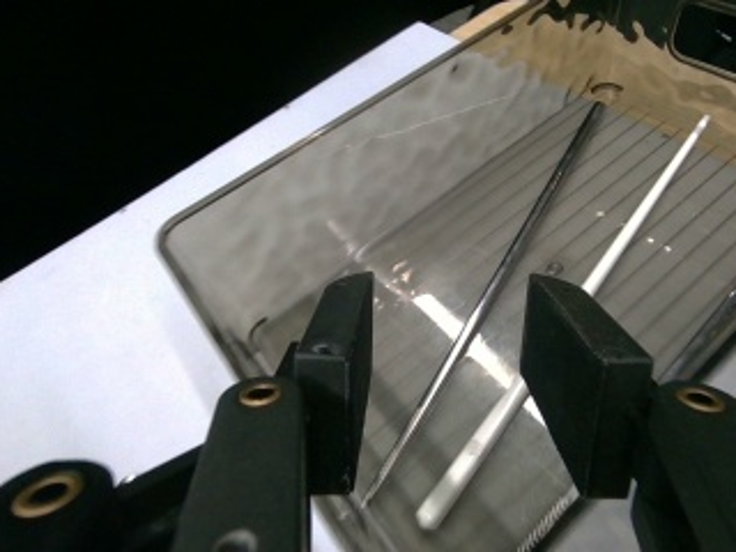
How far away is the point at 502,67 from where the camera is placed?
23.7cm

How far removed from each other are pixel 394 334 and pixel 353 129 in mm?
90

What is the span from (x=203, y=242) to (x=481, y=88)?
14.7 cm

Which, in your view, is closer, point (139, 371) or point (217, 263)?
point (217, 263)

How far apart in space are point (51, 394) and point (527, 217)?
247mm

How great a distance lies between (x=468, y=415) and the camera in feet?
0.646

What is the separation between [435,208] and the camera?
0.852 ft

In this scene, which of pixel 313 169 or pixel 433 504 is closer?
pixel 433 504

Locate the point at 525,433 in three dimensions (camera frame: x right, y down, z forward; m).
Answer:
(0.060, 0.060, 0.187)

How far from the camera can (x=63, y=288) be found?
28.9 centimetres

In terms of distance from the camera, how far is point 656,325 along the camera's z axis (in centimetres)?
19.9

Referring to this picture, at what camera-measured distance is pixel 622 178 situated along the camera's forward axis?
0.805 ft

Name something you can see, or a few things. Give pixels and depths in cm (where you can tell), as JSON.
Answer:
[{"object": "clear bin", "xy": [293, 231]}, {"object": "white chopstick", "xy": [606, 258], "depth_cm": 21.9}]

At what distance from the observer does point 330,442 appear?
0.243ft

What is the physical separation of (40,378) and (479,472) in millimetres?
218

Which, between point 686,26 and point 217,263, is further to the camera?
point 686,26

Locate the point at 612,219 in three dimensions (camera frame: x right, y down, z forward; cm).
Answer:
(11.8, -2.7, 23.2)

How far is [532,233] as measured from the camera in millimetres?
237
